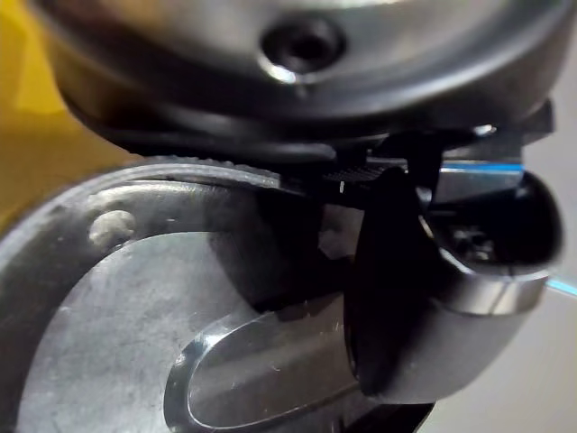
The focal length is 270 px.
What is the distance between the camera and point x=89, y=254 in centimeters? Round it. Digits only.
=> 6
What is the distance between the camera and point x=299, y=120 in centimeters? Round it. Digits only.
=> 5
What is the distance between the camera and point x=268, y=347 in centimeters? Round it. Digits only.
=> 10
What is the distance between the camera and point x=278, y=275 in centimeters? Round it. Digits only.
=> 9
